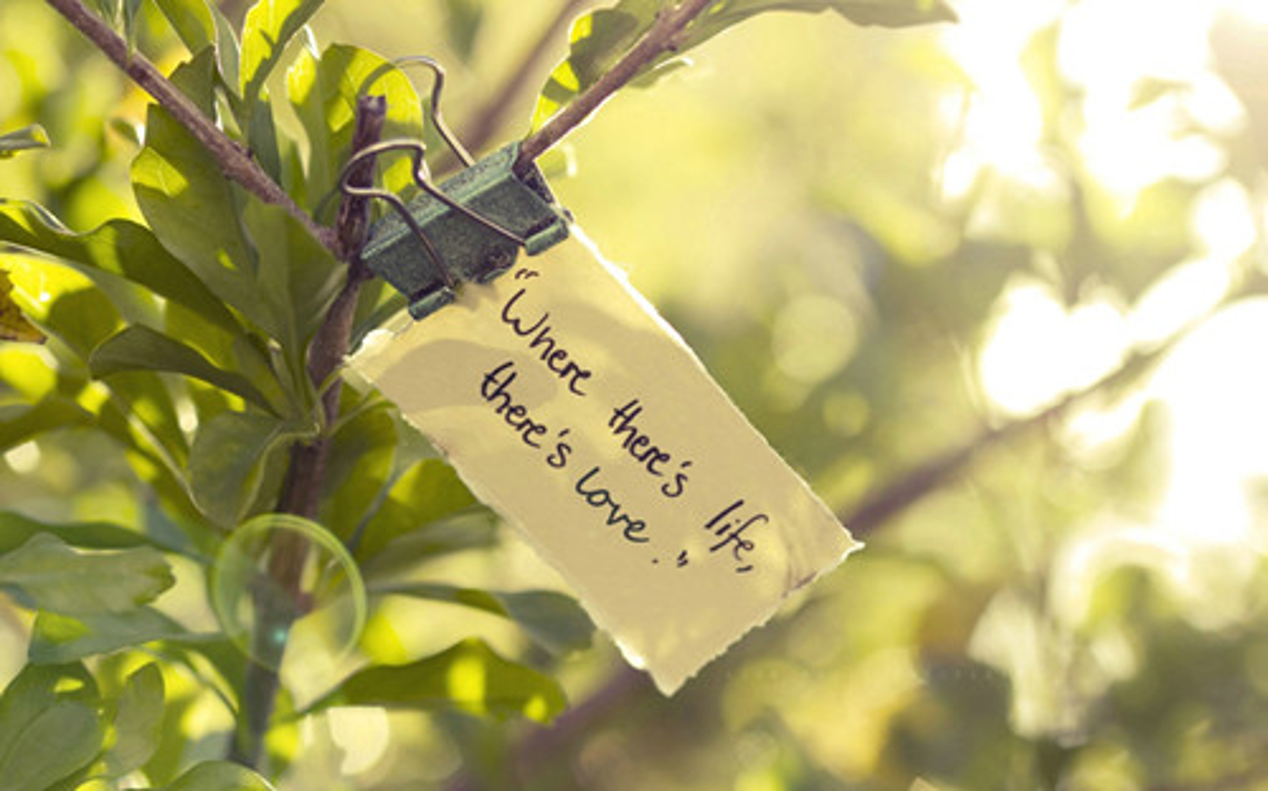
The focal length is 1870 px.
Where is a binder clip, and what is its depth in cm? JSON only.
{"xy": [455, 219], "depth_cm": 30.7}
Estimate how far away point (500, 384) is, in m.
0.321
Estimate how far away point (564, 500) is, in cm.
32.7
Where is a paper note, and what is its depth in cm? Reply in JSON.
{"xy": [609, 457], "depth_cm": 32.5}
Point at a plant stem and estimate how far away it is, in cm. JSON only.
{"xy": [305, 462], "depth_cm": 33.3}
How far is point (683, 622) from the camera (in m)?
0.334
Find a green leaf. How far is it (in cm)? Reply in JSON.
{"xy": [455, 685], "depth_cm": 35.1}
